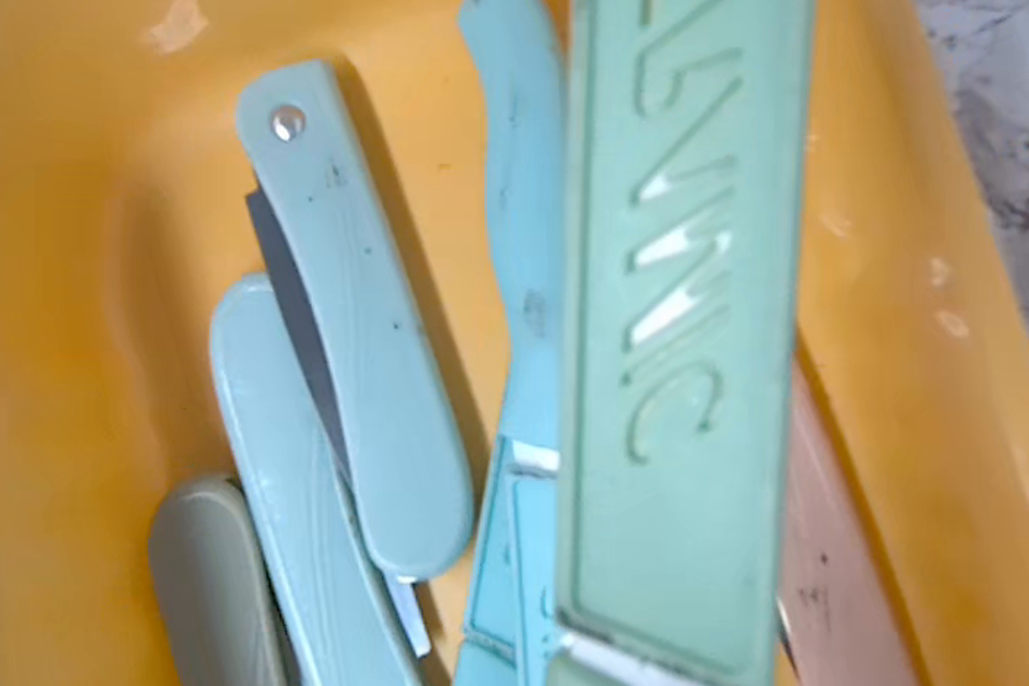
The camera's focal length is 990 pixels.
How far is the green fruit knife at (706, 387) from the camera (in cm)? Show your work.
Physical size ≈ 1.9 cm
Opposite edges: (564, 378), (787, 393)
Size in the image = √((787 − 564)² + (393 − 378)²) = 224 px
Depth = focal length × physical size ÷ size in the image = 990 × 1.9 ÷ 224 = 8.4 cm
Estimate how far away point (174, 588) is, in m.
0.188
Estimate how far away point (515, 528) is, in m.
0.182
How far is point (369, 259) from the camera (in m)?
0.188
